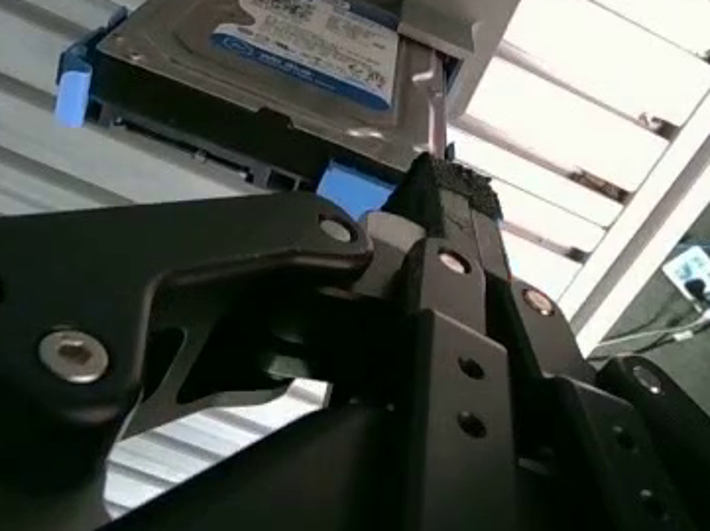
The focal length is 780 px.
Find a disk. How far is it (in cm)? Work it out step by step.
Pixel: (292, 48)
Edges: (123, 24), (436, 105)
Apparent span = sqrt((436 - 123)**2 + (105 - 24)**2) = 323 px
Real span ~ 10.4 cm
Distance = focal length * real span / apparent span = 780 * 10.4 / 323 = 25.1 cm
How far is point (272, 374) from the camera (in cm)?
10.8
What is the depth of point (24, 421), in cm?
6.6
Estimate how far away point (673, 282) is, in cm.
141.0
